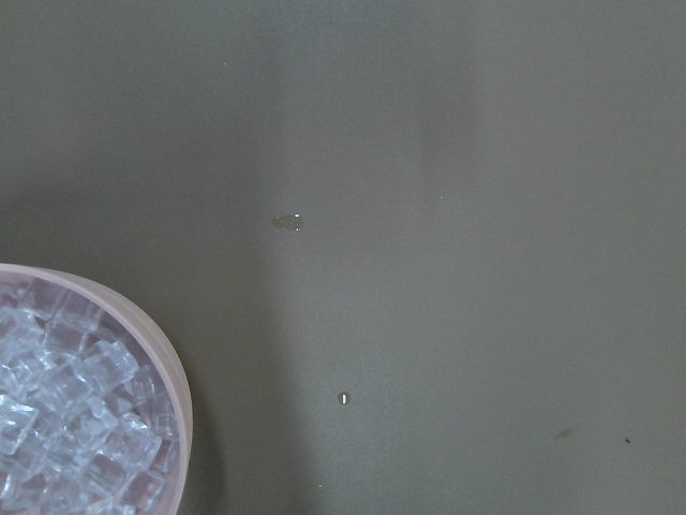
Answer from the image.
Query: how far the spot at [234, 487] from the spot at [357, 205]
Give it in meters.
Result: 0.231 m
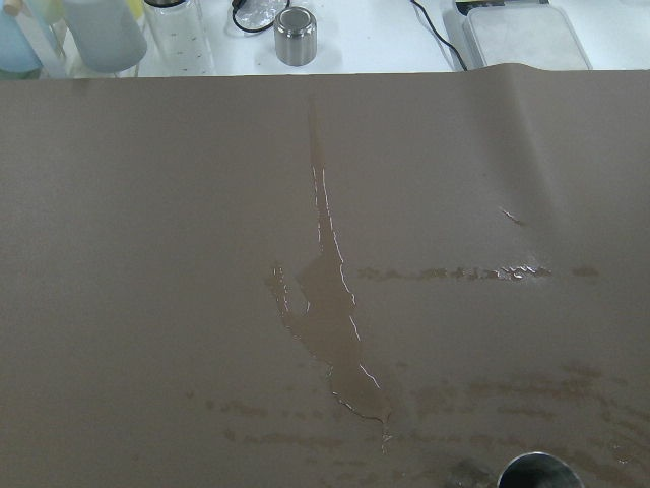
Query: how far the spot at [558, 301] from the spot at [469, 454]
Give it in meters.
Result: 0.151 m
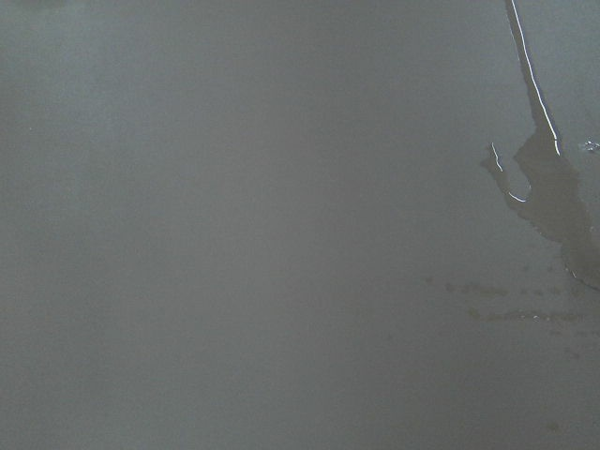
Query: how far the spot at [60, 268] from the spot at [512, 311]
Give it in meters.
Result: 0.379 m
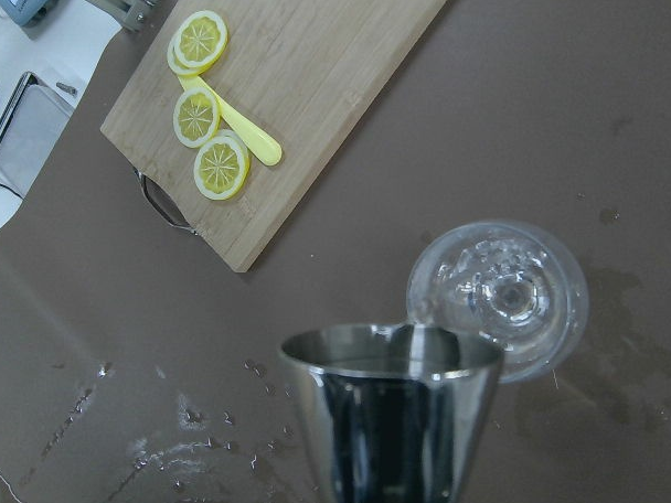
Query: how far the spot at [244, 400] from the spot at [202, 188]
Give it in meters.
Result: 0.201 m
